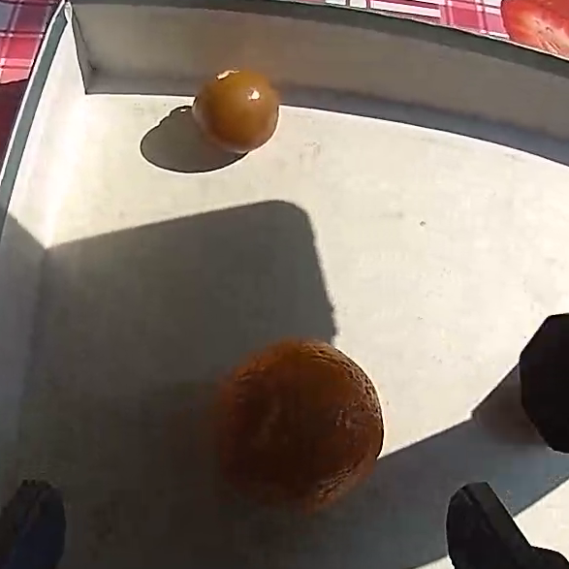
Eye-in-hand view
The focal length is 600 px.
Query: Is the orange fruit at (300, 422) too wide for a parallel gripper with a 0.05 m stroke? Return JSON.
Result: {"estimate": false}
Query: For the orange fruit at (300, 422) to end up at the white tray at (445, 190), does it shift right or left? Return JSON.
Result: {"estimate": "right"}
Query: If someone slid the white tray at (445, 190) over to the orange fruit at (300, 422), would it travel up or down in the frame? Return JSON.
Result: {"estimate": "down"}
